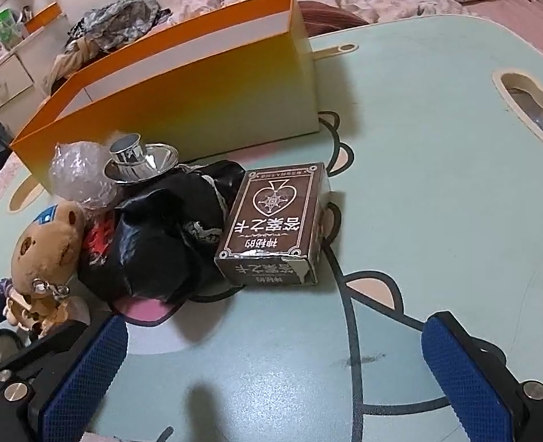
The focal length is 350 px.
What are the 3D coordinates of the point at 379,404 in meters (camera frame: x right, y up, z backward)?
(0.036, -0.062, -0.103)

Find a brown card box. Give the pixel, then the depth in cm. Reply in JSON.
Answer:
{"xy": [275, 232], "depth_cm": 14.1}

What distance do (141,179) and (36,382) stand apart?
10.2 cm

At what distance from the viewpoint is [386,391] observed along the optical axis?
0.346 ft

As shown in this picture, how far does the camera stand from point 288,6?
25.4 cm

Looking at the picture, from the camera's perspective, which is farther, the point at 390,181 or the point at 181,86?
the point at 181,86

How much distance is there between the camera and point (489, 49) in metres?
0.22

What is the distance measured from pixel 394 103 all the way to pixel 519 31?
25.73 inches

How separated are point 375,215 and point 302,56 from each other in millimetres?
107

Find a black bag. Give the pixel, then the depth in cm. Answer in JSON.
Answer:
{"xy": [160, 243], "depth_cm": 13.1}

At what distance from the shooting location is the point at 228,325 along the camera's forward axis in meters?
0.14

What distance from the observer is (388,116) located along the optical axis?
0.663 feet

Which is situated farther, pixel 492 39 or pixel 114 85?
pixel 114 85

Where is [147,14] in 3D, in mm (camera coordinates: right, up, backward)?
(-528, 873, -1249)

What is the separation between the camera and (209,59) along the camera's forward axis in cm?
17.5

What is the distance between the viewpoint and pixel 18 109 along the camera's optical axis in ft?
4.07

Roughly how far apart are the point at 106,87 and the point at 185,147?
0.17 meters

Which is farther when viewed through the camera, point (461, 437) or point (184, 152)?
point (184, 152)

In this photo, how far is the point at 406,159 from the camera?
0.569ft
